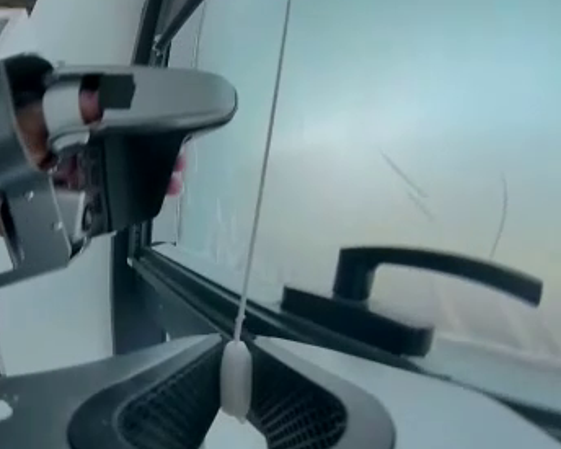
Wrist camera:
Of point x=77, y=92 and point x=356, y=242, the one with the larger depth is point x=356, y=242.
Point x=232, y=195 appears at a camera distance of 0.319 m.
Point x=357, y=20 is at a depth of 0.191 m.
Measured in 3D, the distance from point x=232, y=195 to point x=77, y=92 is 0.236 m.
